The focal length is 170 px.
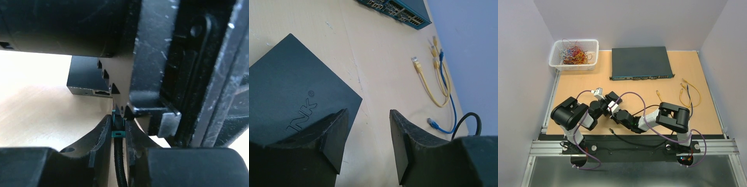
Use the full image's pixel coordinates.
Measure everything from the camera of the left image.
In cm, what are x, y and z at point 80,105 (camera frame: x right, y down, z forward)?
(-4.0, 1.1, 15.5)

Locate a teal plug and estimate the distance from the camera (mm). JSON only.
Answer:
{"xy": [117, 131], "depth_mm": 130}

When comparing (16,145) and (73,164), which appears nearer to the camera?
(73,164)

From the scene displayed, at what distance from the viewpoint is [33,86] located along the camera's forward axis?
0.512 feet

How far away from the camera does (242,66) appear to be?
47 mm

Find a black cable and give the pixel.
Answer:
(120, 163)

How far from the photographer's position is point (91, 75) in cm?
14.0

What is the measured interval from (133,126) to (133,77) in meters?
0.067

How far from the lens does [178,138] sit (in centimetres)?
6.0

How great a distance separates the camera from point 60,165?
39 millimetres

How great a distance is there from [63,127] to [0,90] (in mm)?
68

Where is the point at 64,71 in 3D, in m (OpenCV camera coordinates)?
(-0.058, -0.021, 0.163)

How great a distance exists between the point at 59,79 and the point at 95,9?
124 millimetres

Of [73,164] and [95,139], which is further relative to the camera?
[95,139]

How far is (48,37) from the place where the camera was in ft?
0.172

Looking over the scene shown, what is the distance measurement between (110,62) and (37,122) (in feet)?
0.360

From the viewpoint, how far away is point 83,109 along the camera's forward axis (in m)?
0.154

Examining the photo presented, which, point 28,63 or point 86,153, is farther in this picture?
point 28,63

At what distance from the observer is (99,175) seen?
0.074 m
